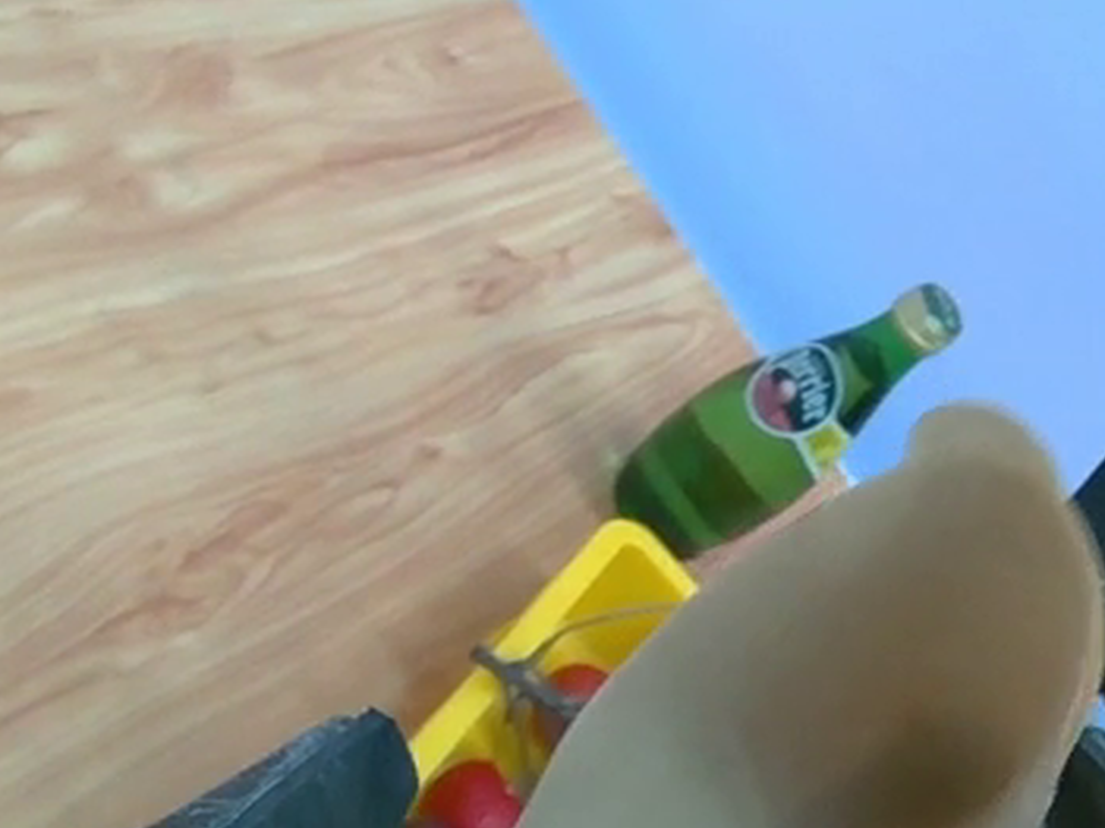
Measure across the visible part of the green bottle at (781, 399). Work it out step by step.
Actual size ~ 5.6 cm
Endpoints: (756, 362), (827, 469)
Apparent size = sqrt((827 - 756)**2 + (469 - 362)**2) = 128 px
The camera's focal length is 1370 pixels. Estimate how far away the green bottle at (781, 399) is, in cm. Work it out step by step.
Depth = focal length * actual size / apparent size = 1370 * 5.6 / 128 = 59.9 cm
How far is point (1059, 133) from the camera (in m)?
0.736
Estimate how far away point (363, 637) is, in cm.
53.0
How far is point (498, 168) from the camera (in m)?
0.706
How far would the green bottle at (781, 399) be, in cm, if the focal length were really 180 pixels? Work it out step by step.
Depth = focal length * actual size / apparent size = 180 * 5.6 / 128 = 7.9 cm
